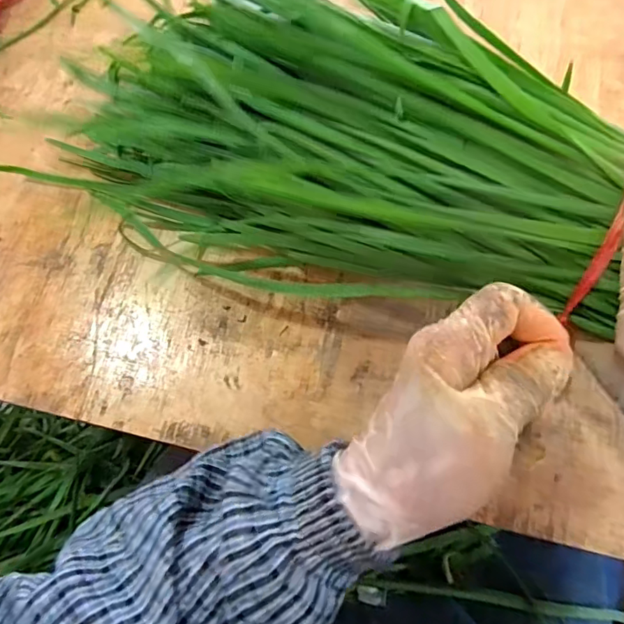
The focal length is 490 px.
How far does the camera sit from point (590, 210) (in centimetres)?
23.7

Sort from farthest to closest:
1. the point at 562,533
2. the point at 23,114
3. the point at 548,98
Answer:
the point at 23,114
the point at 562,533
the point at 548,98

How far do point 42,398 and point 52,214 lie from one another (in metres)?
0.146

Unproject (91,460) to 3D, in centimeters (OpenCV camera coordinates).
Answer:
(-23.8, 15.5, 52.7)

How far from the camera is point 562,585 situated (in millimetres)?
386

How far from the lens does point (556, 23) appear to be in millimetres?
448

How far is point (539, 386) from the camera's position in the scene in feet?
0.679

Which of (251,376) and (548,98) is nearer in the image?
(548,98)

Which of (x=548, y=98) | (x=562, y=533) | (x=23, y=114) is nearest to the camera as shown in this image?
(x=548, y=98)

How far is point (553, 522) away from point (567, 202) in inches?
7.38

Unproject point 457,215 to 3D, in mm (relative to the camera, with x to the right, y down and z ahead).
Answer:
(73, -51, 254)

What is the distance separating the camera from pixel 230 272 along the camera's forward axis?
357mm

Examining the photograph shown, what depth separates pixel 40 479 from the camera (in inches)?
20.34

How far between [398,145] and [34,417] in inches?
21.00

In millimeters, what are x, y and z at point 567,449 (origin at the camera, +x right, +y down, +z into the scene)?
(151, 79, 330)

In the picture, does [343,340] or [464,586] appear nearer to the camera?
[343,340]

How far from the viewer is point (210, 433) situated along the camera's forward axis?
321 mm

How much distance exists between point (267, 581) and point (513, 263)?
182 millimetres

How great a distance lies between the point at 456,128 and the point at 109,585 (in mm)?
275

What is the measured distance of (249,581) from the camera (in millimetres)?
210

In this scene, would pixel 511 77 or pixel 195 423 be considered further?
pixel 195 423

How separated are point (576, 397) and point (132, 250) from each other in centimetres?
31.8

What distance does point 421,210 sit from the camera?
0.259 metres
